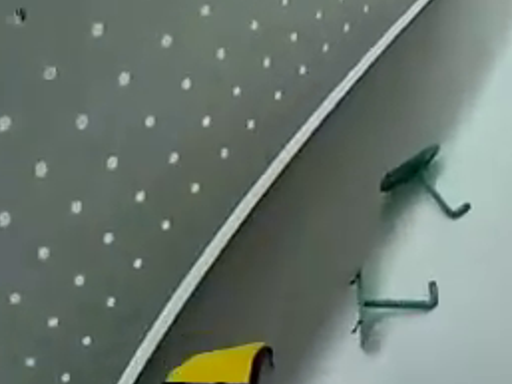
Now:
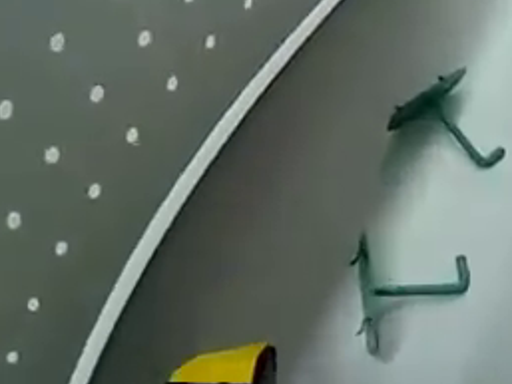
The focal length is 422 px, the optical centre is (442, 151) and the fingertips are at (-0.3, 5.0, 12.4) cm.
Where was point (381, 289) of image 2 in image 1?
[370, 302]
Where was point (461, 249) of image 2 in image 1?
[433, 276]
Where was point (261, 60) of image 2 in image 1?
[265, 163]
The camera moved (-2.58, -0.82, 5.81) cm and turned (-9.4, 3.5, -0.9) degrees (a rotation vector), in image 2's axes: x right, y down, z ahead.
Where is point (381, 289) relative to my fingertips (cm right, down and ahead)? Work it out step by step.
In image 1: (370, 302)
Lens distortion: too large to triangulate
Estimated depth ≈ 15.0 cm
Right of the camera ≈ -2.3 cm
Down from the camera ≈ 5.2 cm
Offset = (right, down, depth) - fingertips = (-2.3, 5.2, 15.0) - (-0.3, 5.0, 12.4) = (-2.0, 0.2, 2.6) cm
Would closing now pinch that exact spot? no
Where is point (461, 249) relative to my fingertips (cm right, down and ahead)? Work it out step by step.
In image 1: (433, 276)
Lens distortion: small
With the camera's turn undone = (433, 276) rotated by (9.4, -3.5, 0.9) degrees = (406, 203)
Parallax in x = 406 - 461 = -55 px
Pixels from centre = 406 - 442 = -36 px
Depth = (focal length * move right - pixels from centre * move ahead) / parallax = (422 * (-2.58) - (-36) * 5.81) / (-55) = (-1088.76 - (-209.16)) / (-55) = -879.6 / (-55) = 16.0 cm
Right of the camera = (x - centre x) * depth / focal length = (461 - 442) * 16.0 / 422 = 0.7 cm
Down from the camera = (y - centre y) * depth / focal length = (249 - 151) * 16.0 / 422 = 3.7 cm
Offset = (right, down, depth) - fingertips = (0.7, 3.7, 16.0) - (-0.3, 5.0, 12.4) = (1.0, -1.3, 3.6) cm
Would closing now pinch that exact spot? no
